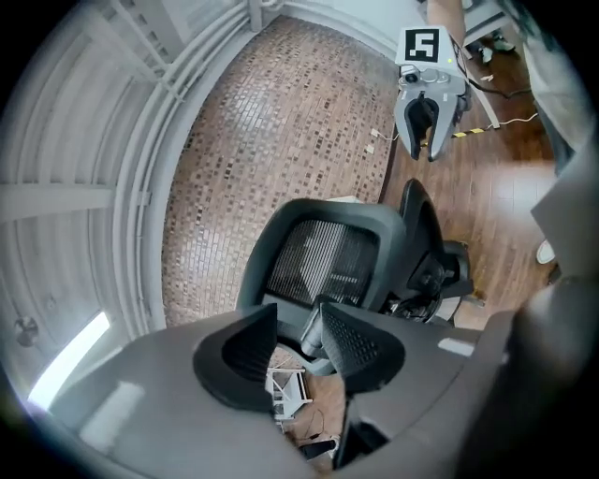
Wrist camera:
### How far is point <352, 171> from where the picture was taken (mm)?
Close to 1447 millimeters.

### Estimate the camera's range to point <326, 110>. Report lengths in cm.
About 125.7 centimeters.

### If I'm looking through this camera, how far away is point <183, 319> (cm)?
It's roughly 145.0 centimeters from the lens.

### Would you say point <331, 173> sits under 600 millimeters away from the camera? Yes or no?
no

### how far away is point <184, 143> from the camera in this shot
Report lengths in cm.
Point <184, 143> sits about 108.7 centimeters away.

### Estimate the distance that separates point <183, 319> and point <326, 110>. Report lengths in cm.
Around 319.0 centimeters.

